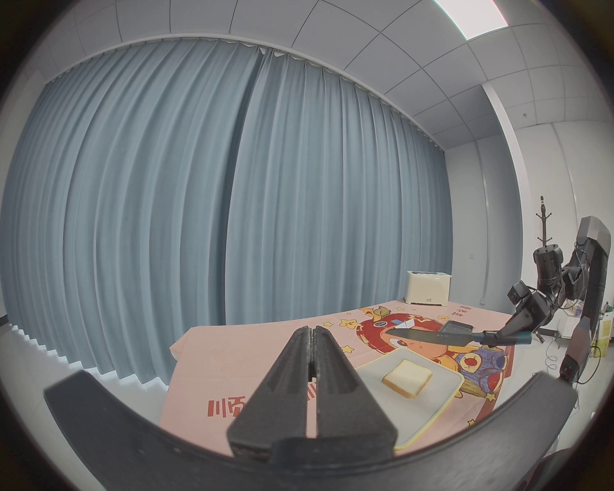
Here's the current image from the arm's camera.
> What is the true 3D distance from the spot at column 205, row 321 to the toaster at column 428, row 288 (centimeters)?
124.5cm
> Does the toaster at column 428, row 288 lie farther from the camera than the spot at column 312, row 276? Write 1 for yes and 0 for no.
0
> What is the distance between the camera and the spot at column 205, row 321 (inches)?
32.9in
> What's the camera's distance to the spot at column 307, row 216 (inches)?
46.7in
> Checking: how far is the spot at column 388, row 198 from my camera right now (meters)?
1.528m
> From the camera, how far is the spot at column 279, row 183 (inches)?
42.7in
